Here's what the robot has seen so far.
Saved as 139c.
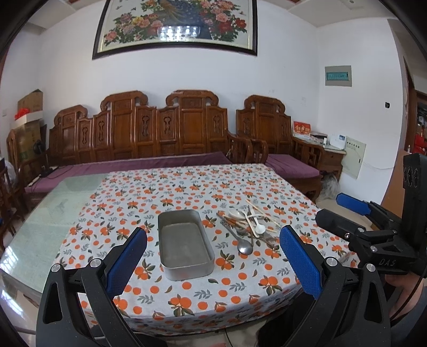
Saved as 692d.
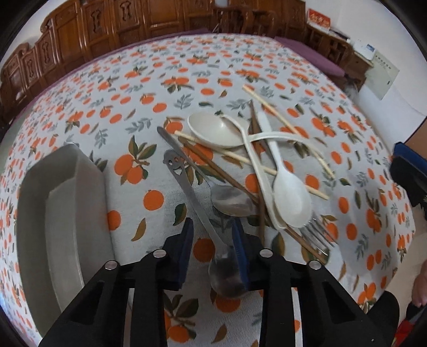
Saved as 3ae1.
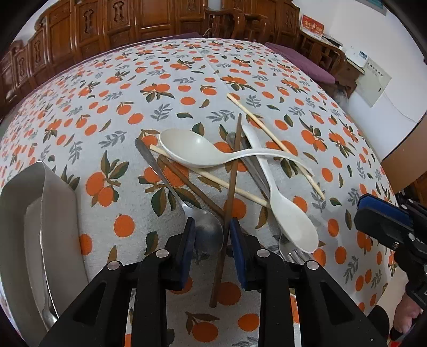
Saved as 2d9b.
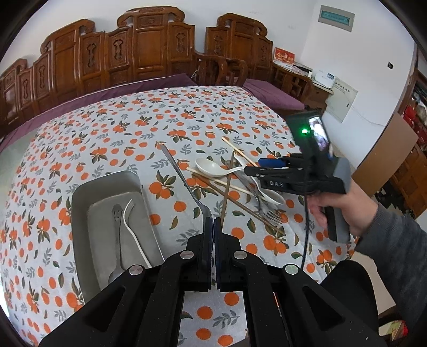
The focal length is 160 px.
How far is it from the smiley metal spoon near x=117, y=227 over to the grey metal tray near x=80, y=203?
7.8 centimeters
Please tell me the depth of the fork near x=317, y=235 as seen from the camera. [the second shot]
13.7 centimeters
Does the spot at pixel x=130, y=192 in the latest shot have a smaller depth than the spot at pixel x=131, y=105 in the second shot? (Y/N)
N
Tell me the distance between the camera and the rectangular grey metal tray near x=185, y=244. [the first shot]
42.6 centimeters
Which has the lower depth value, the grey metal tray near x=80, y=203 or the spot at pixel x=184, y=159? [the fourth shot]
the grey metal tray near x=80, y=203
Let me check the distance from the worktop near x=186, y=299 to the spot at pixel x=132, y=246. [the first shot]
27.9 centimeters
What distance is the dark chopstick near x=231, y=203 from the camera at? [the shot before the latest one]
14.6 centimeters
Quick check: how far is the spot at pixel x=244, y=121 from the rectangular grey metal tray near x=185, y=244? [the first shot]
150.3 centimeters
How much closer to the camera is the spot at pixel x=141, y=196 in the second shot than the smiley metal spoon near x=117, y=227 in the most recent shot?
7.3 centimeters
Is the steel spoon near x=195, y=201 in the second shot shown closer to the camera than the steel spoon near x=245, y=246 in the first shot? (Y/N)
Y
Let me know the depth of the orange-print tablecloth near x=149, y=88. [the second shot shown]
23.1 centimeters
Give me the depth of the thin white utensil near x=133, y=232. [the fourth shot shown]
22.3 centimeters
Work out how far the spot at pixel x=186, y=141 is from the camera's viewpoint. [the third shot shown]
15.1 centimeters
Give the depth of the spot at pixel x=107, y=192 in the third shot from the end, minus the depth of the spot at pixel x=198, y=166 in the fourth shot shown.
-15.9 centimeters
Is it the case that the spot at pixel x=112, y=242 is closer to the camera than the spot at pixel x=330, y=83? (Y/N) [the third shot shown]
Y
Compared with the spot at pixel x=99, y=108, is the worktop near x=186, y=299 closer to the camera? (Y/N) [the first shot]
Y
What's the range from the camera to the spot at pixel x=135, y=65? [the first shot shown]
120.3 centimeters
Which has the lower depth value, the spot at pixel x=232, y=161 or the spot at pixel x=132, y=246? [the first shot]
the spot at pixel x=132, y=246
